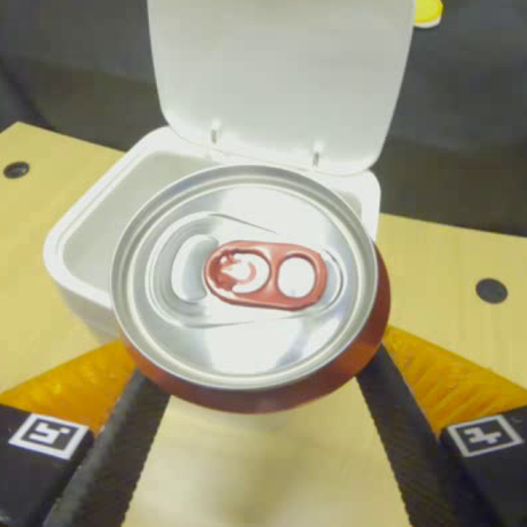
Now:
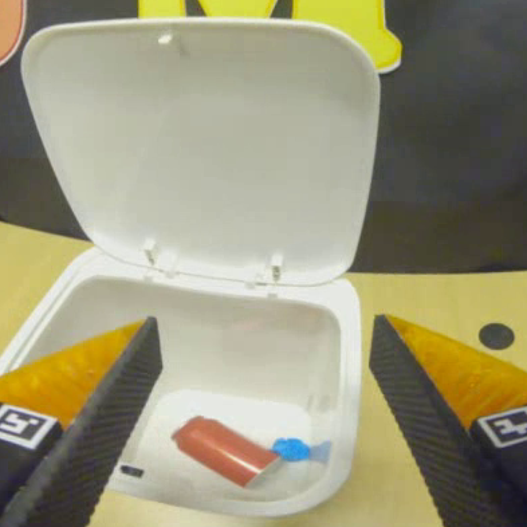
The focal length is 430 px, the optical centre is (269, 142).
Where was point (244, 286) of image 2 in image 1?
[288, 168]
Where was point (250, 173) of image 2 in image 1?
[306, 68]
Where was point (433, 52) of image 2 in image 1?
[468, 16]
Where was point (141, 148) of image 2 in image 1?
[226, 41]
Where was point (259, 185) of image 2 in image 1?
[311, 79]
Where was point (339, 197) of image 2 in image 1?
[371, 95]
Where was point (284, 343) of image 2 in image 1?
hidden
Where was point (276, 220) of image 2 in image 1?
[320, 110]
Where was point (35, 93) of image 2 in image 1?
out of view
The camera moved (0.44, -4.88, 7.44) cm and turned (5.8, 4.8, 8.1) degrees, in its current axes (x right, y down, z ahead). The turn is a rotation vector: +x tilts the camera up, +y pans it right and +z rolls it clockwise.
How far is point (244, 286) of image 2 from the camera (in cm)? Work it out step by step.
In image 1: (288, 168)
Lens distortion: too large to triangulate
Depth by eye ≈ 27.8 cm
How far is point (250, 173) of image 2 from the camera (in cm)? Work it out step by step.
In image 1: (306, 68)
Lens distortion: too large to triangulate
Depth by eye ≈ 22.7 cm
